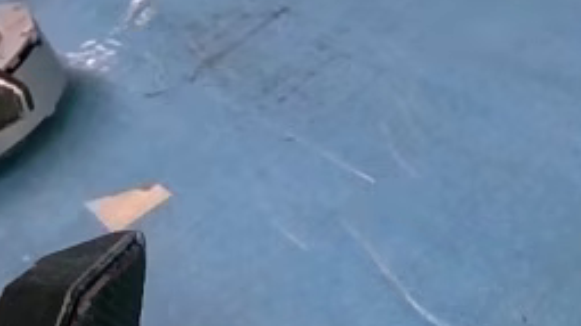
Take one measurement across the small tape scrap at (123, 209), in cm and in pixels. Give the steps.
Real span ≈ 2.8 cm
Edges: (97, 218), (169, 196)
Apparent span = √((169 − 97)² + (218 − 196)²) = 75 px
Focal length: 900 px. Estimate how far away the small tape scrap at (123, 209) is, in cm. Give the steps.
Distance from the camera = focal length × real span ÷ apparent span = 900 × 2.8 ÷ 75 = 33.6 cm
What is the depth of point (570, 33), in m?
0.301
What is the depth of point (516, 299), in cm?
22.4
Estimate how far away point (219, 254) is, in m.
0.279
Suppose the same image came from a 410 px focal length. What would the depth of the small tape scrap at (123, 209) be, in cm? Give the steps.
Distance from the camera = focal length × real span ÷ apparent span = 410 × 2.8 ÷ 75 = 15.3 cm
